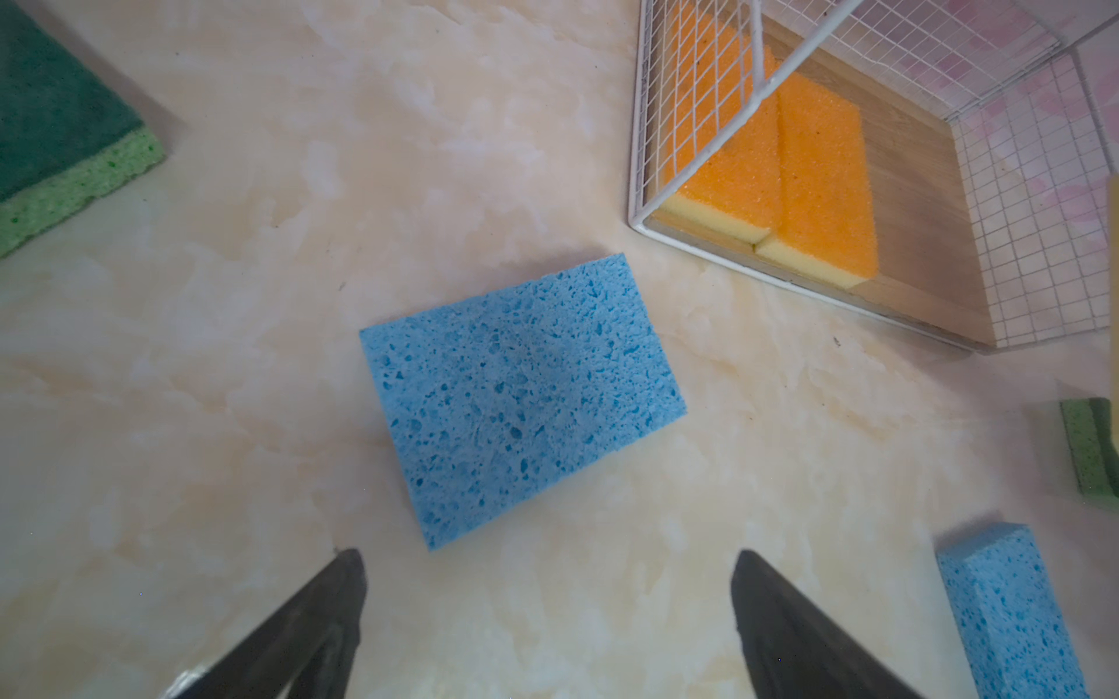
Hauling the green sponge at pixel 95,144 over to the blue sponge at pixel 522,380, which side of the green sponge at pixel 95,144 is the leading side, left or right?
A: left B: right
B
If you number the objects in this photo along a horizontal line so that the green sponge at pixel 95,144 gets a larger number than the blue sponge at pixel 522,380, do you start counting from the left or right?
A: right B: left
A
